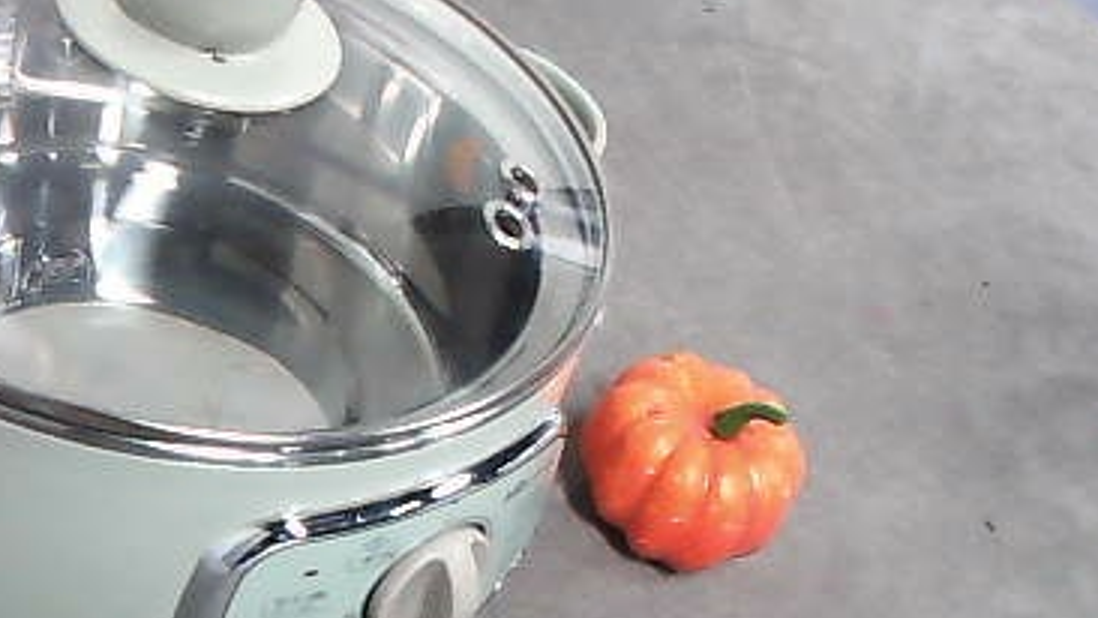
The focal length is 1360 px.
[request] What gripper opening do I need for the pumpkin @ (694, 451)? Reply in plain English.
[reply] The pumpkin @ (694, 451) is approximately 81 mm in width.
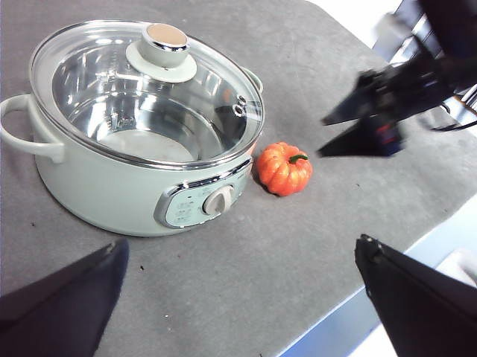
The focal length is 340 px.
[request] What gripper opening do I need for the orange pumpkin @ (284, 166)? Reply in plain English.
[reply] The orange pumpkin @ (284, 166) is approximately 80 mm in width.
